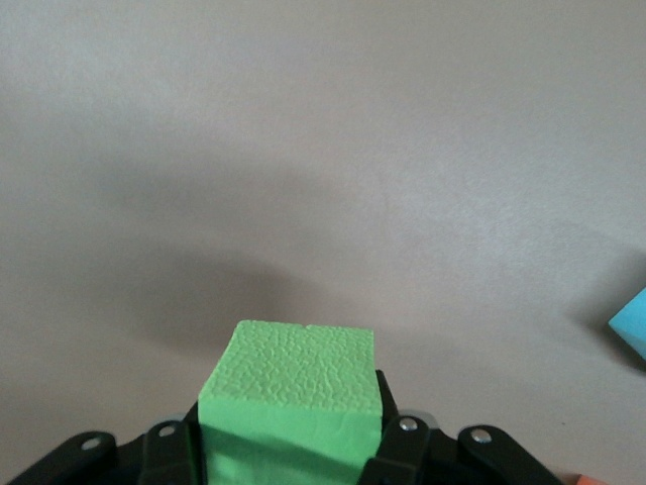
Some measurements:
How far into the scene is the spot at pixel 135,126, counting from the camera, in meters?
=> 0.254
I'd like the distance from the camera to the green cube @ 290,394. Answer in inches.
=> 4.9
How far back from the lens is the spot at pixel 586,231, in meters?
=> 0.252
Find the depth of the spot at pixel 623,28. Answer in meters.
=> 0.237
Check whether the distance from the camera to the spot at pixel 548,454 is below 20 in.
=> Yes
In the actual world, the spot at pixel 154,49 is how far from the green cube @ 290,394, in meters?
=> 0.234
